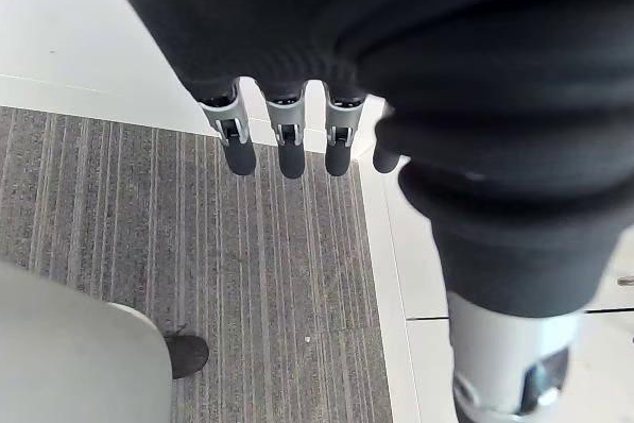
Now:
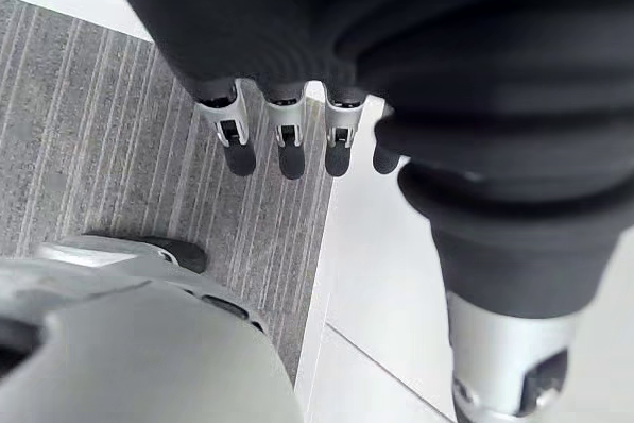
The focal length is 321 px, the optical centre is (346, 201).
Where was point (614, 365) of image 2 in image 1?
hidden
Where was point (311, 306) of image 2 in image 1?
[381, 315]
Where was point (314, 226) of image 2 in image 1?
[363, 250]
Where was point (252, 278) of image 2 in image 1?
[331, 304]
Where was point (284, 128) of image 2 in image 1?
on the gripper
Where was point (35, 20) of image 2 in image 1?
[124, 135]
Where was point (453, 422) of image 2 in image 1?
hidden
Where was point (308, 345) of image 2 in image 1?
[391, 348]
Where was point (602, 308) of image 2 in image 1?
hidden
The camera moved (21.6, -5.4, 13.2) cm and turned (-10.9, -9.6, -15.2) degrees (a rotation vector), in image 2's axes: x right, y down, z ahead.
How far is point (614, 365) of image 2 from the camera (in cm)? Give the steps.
In image 1: hidden, so can't triangulate
Depth by eye ≈ 15.2 cm
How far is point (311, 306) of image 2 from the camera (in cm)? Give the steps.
In image 1: (381, 315)
Lens distortion: small
Corrected for the turn = (381, 315) rotated by (10.9, 9.6, 15.2) degrees = (410, 264)
Parallax in x = 410 - 311 = 99 px
Pixels from centre = 410 - 346 = 64 px
Depth = (focal length * move right - pixels from centre * move ahead) / parallax = (321 * 21.6 - 64 * 13.2) / 99 = (6933.6 - 844.8) / 99 = 6088.8 / 99 = 61.5 cm
